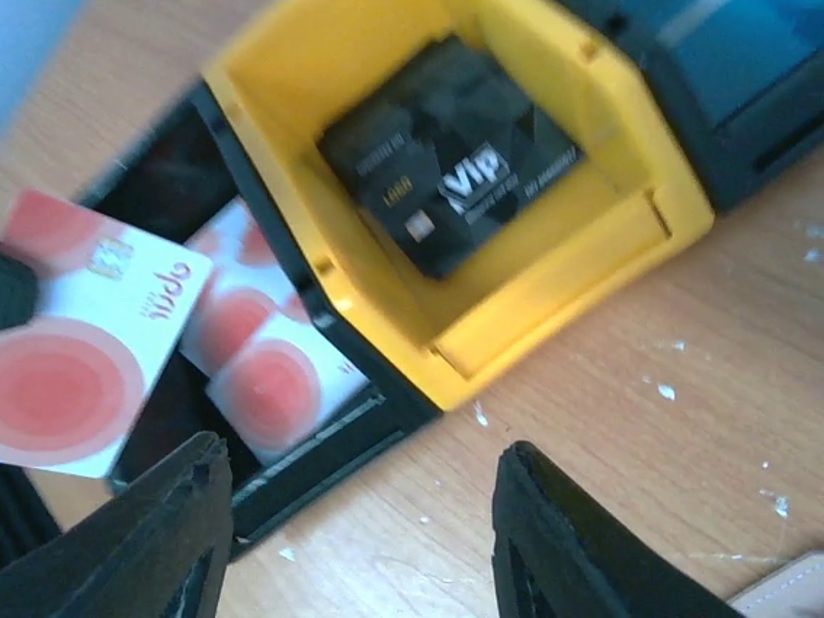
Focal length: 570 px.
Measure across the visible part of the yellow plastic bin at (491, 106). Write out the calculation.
Real size: about 12.2 cm
Opposite edges: (297, 243), (597, 33)
Size in the image = sqrt((597 - 297)^2 + (243 - 33)^2) = 366 px
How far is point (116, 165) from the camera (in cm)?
27.4
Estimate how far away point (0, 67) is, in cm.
51.7
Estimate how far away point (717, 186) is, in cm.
19.0
